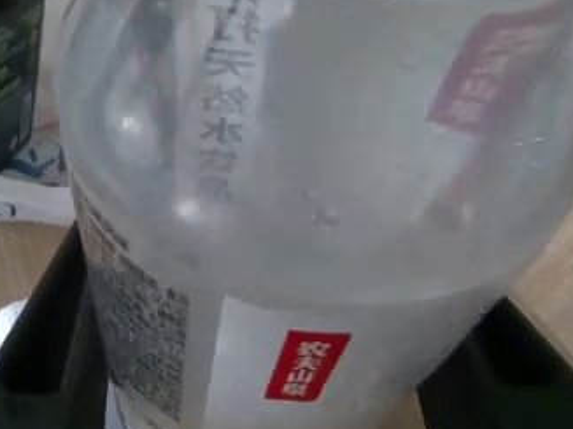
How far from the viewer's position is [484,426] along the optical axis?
8.4 centimetres

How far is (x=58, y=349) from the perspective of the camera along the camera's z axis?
0.279 feet

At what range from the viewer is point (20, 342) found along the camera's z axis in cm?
8.1

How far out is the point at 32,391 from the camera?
79mm

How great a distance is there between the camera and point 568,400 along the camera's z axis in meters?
0.084

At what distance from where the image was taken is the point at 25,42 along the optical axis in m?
0.277

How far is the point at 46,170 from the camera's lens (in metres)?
0.329

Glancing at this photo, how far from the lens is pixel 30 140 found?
340 mm
